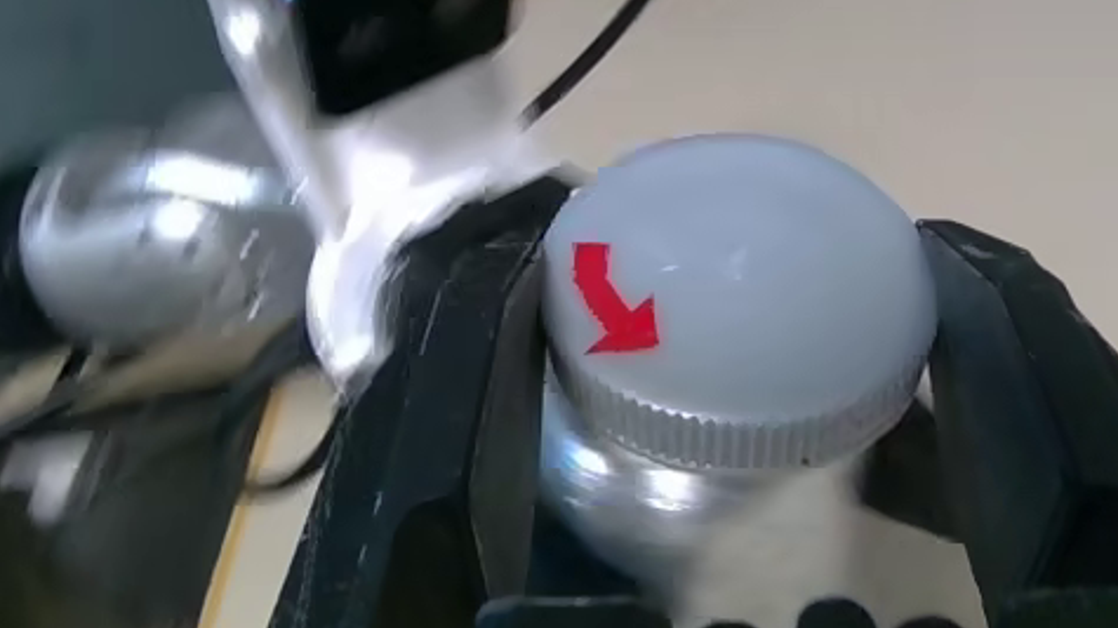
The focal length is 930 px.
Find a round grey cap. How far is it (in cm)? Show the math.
Location: (737, 304)
Edge pixels: (544, 302), (935, 302)
Size in the image = 935 − 544 = 391 px
Real size ≈ 4.9 cm
Depth = focal length × real size / size in the image = 930 × 4.9 / 391 = 11.7 cm
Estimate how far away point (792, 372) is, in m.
0.106
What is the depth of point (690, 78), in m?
0.544
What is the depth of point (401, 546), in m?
0.074
